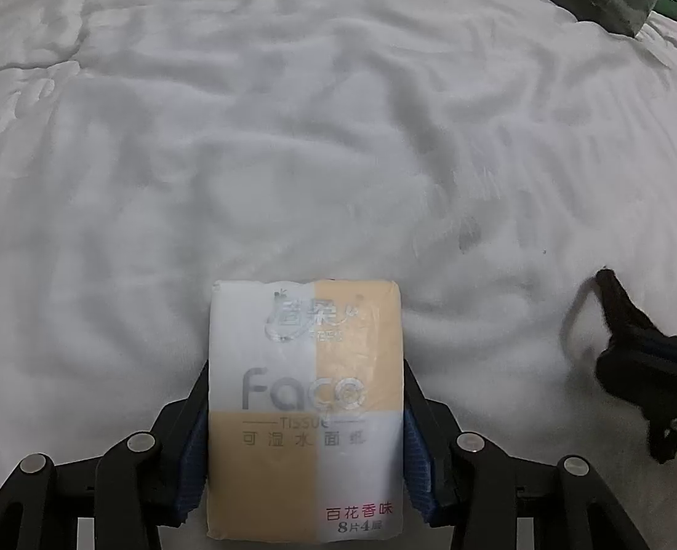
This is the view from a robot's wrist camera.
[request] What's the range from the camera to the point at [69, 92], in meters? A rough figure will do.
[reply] 0.15 metres
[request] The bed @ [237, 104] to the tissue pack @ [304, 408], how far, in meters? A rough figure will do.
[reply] 0.13 metres
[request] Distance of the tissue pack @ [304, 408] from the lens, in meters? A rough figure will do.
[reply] 0.09 metres
